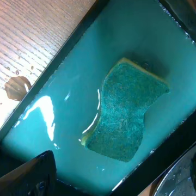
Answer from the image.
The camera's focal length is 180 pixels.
Q1. Which horizontal and vertical shift centers the end effector on the teal tray at (119, 174)? Roughly is fine.
A1. 0 in to the left, 6 in down

Q2. The teal tray at (119, 174): how far in front of the fingers, along the direction the hand points? Roughly is fine.
A2. 5 in

